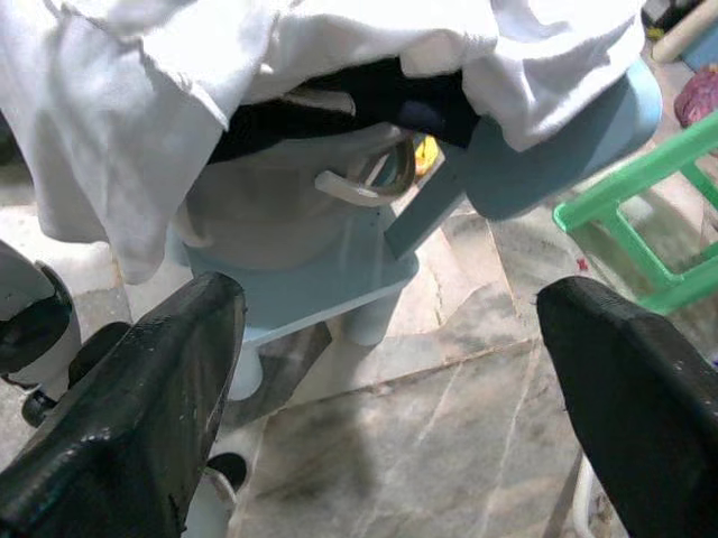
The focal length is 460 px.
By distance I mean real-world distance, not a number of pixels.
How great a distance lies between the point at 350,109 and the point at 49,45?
0.506 feet

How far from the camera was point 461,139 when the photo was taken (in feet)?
1.012

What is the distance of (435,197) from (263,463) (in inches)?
19.80

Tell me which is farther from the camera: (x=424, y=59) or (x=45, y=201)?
(x=45, y=201)

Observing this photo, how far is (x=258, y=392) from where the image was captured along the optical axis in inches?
30.09

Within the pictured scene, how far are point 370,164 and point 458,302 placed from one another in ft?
2.089

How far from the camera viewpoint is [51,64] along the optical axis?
0.205m

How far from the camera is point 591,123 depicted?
0.304m

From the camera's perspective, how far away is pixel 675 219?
115.0cm

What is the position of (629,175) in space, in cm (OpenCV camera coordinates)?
(53.3, -17.5, 88.3)

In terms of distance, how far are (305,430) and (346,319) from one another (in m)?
0.198

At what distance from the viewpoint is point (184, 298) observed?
0.082 m

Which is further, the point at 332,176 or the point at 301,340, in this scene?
the point at 301,340

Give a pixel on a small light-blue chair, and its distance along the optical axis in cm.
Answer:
(324, 275), 60.0 cm

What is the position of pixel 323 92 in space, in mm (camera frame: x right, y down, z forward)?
(-20, -104, 274)

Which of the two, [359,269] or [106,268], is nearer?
[359,269]

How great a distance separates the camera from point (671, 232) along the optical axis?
1.131 m

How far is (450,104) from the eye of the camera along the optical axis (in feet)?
0.979
